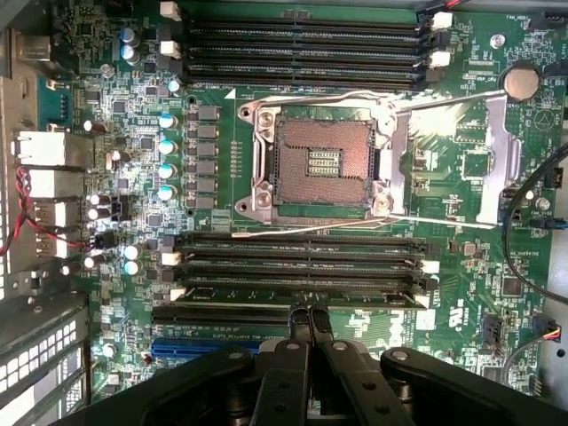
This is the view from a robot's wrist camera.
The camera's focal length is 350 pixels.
What's the distance to the green motherboard at [461, 169] from the camera position?
about 8.2 inches

What is the distance between the green motherboard at [461, 169] and the spot at [424, 131], measured point to point?
about 1.3 inches

In this image, is the spot at [204, 248] over 20 inches away from the camera? (yes/no)
no

